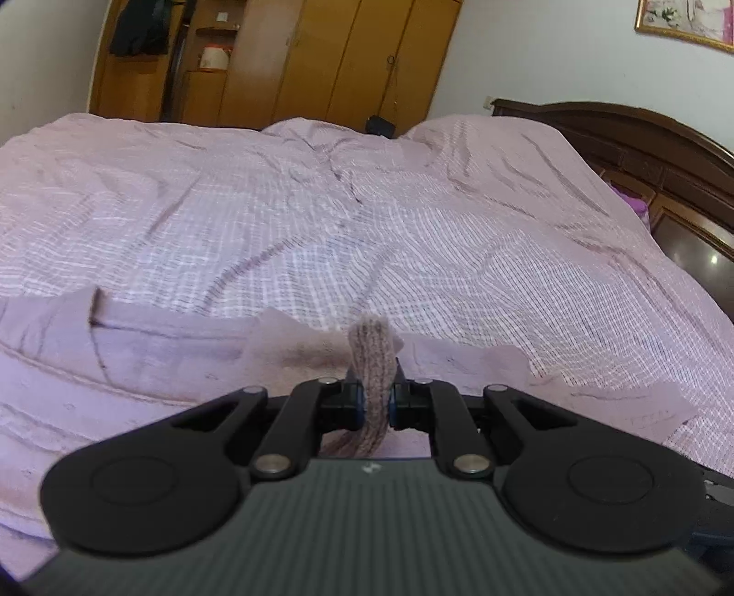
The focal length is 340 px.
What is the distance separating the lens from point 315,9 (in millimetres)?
2006

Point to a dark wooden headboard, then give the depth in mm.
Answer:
[642,142], 1006 mm

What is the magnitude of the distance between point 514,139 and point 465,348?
110.9 cm

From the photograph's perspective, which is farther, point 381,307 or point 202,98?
point 202,98

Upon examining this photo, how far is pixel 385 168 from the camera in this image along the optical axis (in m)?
0.96

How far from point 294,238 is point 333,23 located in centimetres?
267.9

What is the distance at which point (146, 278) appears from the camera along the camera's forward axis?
0.28 metres

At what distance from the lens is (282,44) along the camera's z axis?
209.2 centimetres

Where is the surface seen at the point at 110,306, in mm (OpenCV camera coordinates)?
(-219, 14, 224)

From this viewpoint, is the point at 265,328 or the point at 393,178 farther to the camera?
the point at 393,178

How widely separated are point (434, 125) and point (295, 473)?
156.5 centimetres

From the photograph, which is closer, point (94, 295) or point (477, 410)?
point (477, 410)

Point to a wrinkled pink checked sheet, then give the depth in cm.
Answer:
[367,220], 54.1 cm

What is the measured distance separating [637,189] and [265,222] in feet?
4.59

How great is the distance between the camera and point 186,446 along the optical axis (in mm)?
62

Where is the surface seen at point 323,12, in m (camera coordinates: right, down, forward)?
(-0.393, -2.210, 2.034)

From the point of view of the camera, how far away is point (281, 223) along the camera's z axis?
18.69 inches

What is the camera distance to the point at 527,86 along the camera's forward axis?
175.3cm

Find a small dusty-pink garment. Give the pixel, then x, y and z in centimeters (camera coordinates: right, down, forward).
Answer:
(152,362), at (-15.5, 5.1, 20.1)

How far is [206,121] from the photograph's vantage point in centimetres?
229.2
